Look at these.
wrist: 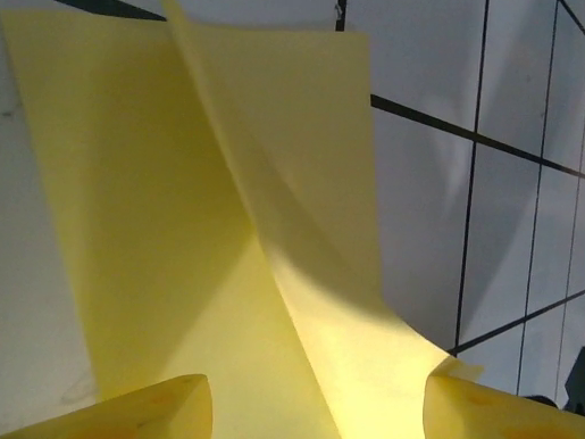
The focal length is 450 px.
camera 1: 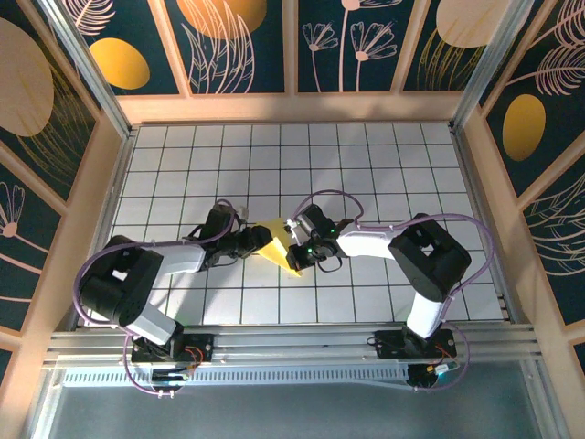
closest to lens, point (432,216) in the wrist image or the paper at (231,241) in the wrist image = the paper at (231,241) in the wrist image
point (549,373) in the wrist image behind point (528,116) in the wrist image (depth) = 8.2cm
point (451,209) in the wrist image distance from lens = 19.3cm
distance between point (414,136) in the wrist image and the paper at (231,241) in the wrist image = 8.9cm
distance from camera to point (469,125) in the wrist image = 19.8cm
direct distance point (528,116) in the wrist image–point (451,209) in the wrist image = 10.2cm
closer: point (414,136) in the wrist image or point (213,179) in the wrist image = point (213,179) in the wrist image
